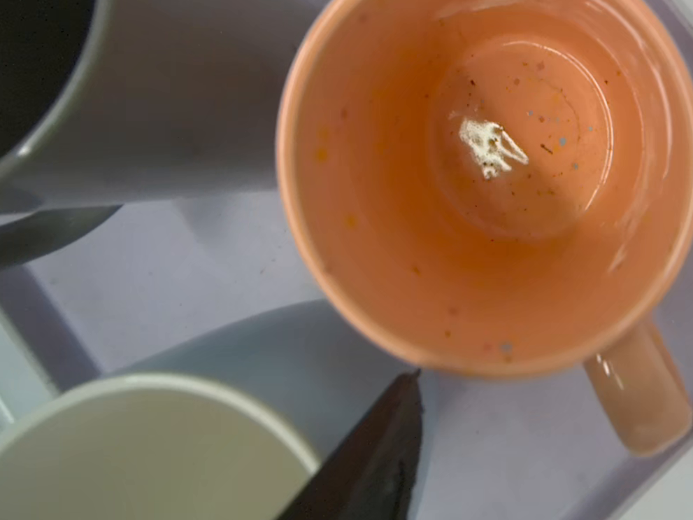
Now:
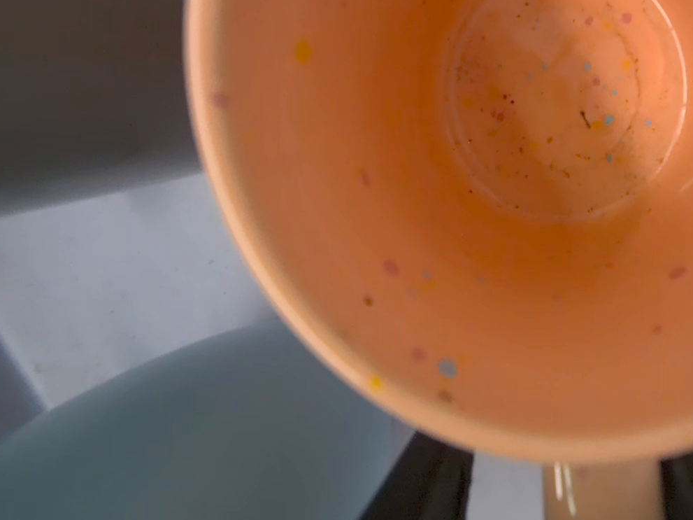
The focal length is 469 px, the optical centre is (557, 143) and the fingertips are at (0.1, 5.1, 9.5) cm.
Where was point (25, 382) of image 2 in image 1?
[85, 350]
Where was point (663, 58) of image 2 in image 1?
[578, 80]
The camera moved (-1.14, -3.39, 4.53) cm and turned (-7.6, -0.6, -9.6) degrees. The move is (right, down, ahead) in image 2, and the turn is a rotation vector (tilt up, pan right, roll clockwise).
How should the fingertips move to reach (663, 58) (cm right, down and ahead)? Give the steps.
In image 1: (578, 80)
Lens distortion: small
With the camera's turn undone = (578, 80) rotated by (7.6, 0.6, 9.6) degrees = (599, 20)
Disparity in x = 599 − 663 = -64 px
Pixels from centre = 599 − 557 = 42 px
Depth = (focal length × move right − pixels from centre × move ahead) ÷ disparity = (469 × (-1.14) − 42 × 4.53) ÷ (-64) = (-534.66 − 190.26) ÷ (-64) = -724.92 ÷ (-64) = 11.3 cm
Right of the camera ≈ 2.5 cm
Down from the camera ≈ -1.9 cm
From the fingertips = (right, down, depth) − fingertips = (2.5, -1.9, 11.3) − (0.1, 5.1, 9.5) = (2.4, -7.0, 1.8) cm
Between the fingers? no
